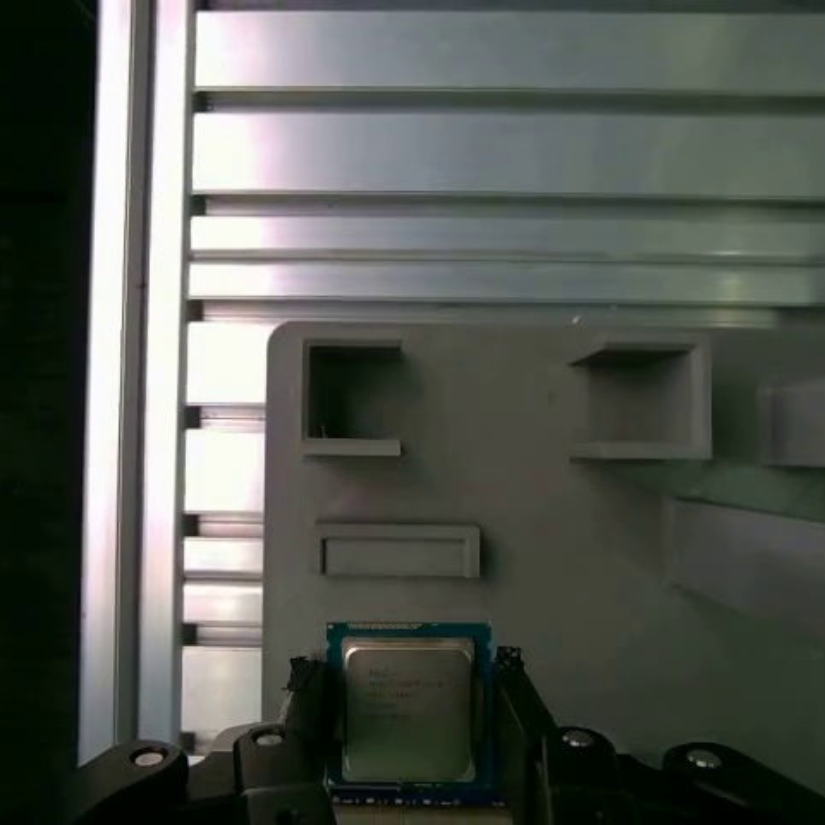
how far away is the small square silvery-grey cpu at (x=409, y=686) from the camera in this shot 14.8cm
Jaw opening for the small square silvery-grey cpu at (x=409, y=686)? 2.8cm
